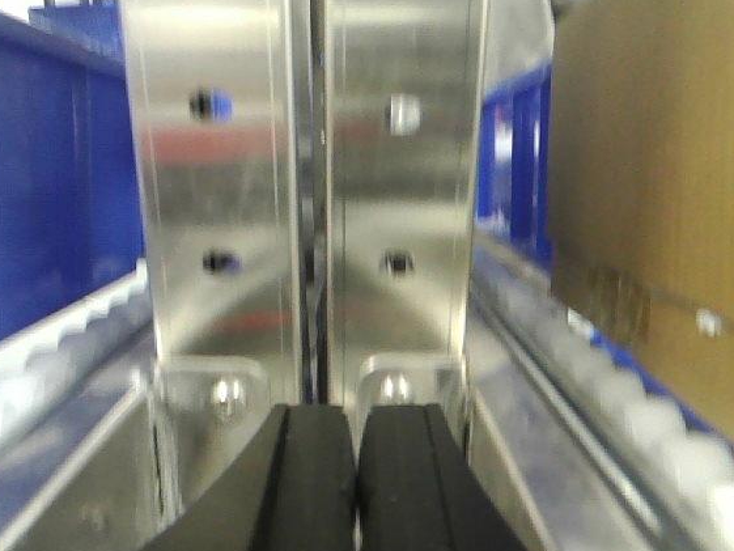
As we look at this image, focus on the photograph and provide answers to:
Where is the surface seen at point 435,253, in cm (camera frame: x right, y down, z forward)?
(2.3, -0.7, 21.6)

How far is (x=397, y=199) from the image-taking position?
0.209m

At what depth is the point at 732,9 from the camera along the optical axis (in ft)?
0.778

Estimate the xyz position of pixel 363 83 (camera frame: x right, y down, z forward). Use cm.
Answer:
(-0.1, -5.8, 19.3)

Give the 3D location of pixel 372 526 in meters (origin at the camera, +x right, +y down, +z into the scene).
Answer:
(0.001, 0.028, 0.073)

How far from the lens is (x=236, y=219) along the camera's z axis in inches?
8.07

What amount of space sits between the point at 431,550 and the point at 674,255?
261 mm

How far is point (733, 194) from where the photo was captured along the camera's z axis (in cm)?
24.5

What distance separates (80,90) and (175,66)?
270 millimetres

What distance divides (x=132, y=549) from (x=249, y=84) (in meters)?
0.161

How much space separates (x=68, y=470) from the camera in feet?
0.592

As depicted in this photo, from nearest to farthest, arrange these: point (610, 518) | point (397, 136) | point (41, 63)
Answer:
1. point (610, 518)
2. point (397, 136)
3. point (41, 63)

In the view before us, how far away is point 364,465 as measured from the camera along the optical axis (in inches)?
3.45

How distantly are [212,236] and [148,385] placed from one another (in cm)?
6.2

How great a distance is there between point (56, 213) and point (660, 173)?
0.337 m

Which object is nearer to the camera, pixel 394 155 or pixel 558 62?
pixel 394 155

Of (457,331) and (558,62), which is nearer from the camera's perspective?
(457,331)

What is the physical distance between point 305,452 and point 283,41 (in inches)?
5.37

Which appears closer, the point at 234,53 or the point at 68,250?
the point at 234,53

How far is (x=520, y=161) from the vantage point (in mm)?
606

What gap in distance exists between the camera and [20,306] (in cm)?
34.8

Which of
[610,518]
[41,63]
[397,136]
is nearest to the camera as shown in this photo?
[610,518]

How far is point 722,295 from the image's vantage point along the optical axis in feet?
0.853
